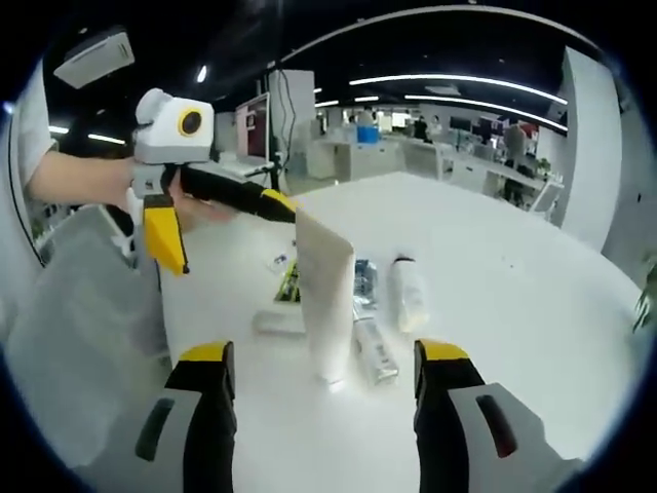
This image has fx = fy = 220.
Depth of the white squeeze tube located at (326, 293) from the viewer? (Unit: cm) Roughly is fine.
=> Roughly 12 cm
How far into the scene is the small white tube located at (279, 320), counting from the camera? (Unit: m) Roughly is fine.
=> Roughly 0.26 m
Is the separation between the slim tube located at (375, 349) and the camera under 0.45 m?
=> Yes
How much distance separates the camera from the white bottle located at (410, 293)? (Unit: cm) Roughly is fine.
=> Roughly 27 cm
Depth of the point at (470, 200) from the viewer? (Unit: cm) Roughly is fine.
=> Roughly 72 cm
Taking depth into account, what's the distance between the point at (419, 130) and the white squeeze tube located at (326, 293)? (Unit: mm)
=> Roughly 5589 mm
